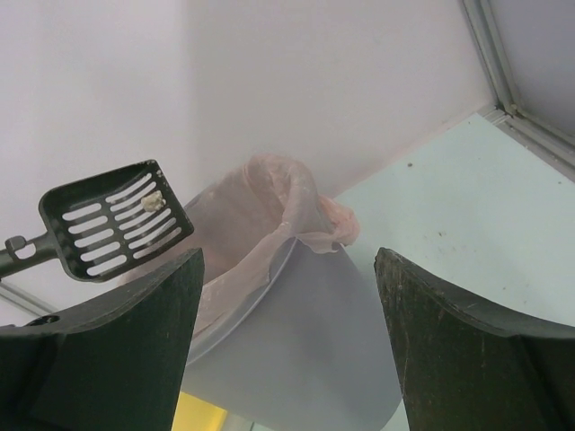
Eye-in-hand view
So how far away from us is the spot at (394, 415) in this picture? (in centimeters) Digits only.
38.8
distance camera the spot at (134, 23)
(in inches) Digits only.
22.3
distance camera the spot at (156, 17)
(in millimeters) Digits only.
562
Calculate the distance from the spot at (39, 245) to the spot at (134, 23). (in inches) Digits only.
17.2
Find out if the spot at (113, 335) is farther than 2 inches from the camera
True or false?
True.
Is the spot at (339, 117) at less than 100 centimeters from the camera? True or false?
True.
